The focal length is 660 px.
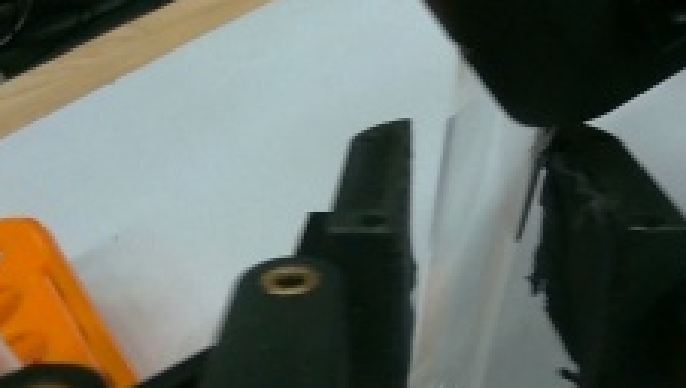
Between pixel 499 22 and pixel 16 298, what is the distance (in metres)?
0.180

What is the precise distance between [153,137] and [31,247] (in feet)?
0.386

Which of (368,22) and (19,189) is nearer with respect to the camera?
(19,189)

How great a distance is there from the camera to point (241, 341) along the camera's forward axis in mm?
65

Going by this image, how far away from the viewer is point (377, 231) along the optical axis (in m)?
0.076

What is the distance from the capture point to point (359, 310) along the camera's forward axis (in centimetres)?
8.0

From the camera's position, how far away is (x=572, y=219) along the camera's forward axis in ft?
0.271

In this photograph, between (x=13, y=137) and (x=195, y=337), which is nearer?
(x=195, y=337)

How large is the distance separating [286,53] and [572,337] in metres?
0.290

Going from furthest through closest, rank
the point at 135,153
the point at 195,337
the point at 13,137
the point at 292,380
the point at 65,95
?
the point at 65,95 > the point at 13,137 > the point at 135,153 > the point at 195,337 > the point at 292,380

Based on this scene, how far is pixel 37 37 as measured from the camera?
179.9 centimetres

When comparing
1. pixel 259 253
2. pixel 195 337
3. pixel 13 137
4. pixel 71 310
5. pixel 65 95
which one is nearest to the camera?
pixel 71 310

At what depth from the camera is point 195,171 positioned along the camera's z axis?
29.8 cm

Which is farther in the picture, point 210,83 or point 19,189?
point 210,83

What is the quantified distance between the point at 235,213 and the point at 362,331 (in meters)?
0.198

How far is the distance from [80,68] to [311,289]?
1.304 feet

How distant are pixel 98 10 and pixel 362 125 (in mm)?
1761

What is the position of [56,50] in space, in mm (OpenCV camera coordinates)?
(-721, -368, 1742)

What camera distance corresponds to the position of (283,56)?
13.85 inches

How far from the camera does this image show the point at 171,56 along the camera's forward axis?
1.223ft

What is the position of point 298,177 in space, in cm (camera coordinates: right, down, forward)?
(-1.8, -0.7, 28.1)

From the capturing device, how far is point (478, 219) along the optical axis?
9.1cm

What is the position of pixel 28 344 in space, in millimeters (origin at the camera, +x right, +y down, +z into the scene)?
(-82, 39, 186)
